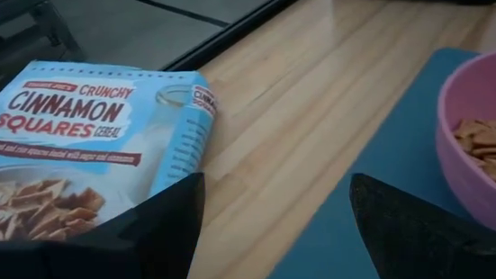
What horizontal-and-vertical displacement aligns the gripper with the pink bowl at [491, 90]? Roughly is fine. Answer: Right 6 inches and up 1 inch.
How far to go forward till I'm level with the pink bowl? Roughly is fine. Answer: 4 inches.
